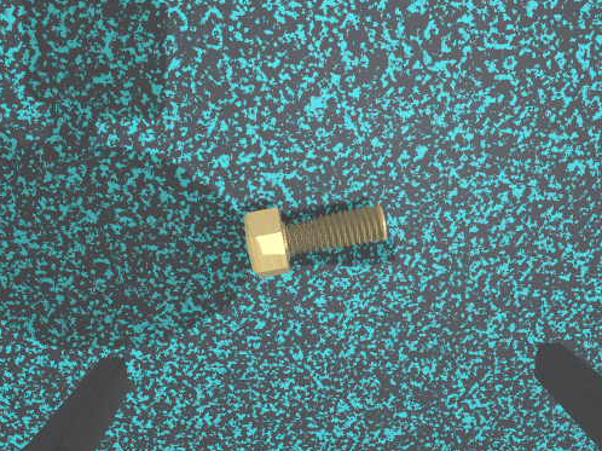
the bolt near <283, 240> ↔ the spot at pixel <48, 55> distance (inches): 4.6
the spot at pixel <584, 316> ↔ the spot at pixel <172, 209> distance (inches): 7.9
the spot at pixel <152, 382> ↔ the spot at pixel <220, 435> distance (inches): 1.7
